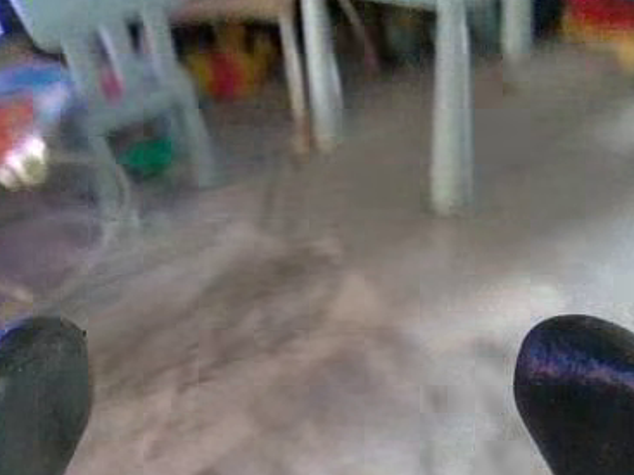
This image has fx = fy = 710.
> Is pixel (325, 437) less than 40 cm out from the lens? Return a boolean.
False
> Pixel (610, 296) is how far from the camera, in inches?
Approx. 48.2 in.
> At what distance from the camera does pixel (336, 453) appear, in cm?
Approx. 102.2 cm.
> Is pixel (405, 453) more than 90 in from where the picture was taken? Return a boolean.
False
